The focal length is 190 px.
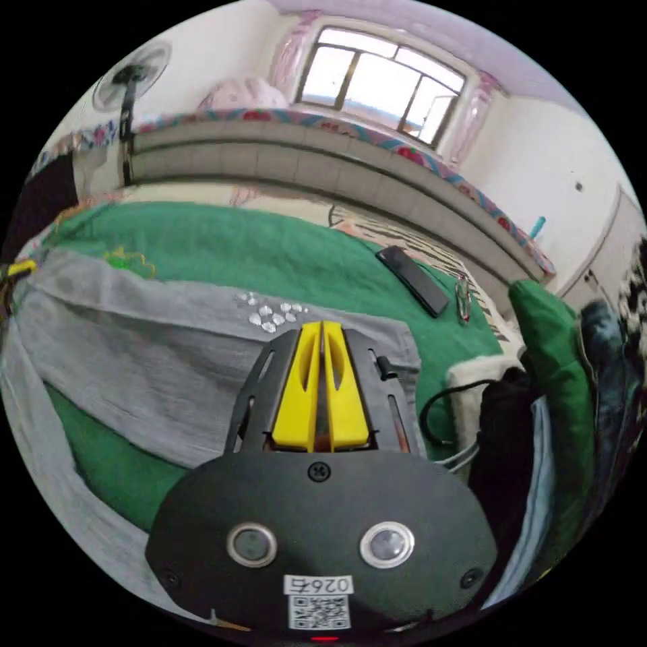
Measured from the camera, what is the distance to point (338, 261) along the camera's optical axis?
0.276 m

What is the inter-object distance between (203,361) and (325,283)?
6.79 inches

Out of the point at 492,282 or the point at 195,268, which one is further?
the point at 492,282

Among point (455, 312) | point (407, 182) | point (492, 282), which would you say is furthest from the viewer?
point (492, 282)

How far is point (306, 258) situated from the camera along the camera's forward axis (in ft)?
0.865

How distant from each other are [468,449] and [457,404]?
0.053m

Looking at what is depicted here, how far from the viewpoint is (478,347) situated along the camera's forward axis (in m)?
0.273

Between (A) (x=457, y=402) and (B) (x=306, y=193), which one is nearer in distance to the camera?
(A) (x=457, y=402)

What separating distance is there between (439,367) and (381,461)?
22.1 centimetres

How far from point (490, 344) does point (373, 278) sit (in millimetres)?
277

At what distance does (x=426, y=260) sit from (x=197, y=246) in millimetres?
482

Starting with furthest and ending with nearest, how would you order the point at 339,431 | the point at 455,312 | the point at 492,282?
the point at 492,282 > the point at 455,312 > the point at 339,431

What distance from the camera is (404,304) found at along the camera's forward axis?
270 mm

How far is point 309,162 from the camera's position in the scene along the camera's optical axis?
669 millimetres

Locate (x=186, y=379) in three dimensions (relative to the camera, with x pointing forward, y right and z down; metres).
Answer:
(0.139, -0.126, 0.045)

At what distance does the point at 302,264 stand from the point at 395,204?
0.835m

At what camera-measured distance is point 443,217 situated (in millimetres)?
785

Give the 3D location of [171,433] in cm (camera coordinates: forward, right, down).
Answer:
(11.2, -13.0, 8.7)

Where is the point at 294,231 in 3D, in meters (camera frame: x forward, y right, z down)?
(0.295, -0.055, -0.166)

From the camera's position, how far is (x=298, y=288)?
23.3 centimetres

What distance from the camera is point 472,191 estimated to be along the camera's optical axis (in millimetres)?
617

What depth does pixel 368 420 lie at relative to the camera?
0.065m
